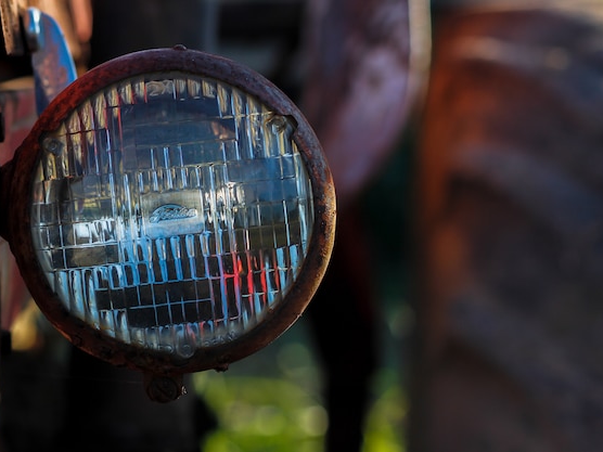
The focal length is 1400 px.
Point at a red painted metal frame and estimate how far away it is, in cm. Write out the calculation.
Pixel: (111, 346)
Endpoints: (16, 154), (325, 268)
Span in the image = √((325 − 16)² + (268 − 154)²) = 329 px
Actual span ≈ 15.4 cm
Distance = focal length × actual span / span in the image = 1400 × 15.4 / 329 = 65.5 cm
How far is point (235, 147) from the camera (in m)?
0.655
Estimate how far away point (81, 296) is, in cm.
65.7
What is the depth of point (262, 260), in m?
0.661
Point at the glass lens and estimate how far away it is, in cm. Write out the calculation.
Pixel: (170, 212)
Endpoints: (34, 223), (311, 199)
Span in the image = √((311 − 34)² + (223 − 199)²) = 278 px
Actual span ≈ 13.0 cm
Distance = focal length × actual span / span in the image = 1400 × 13.0 / 278 = 65.5 cm
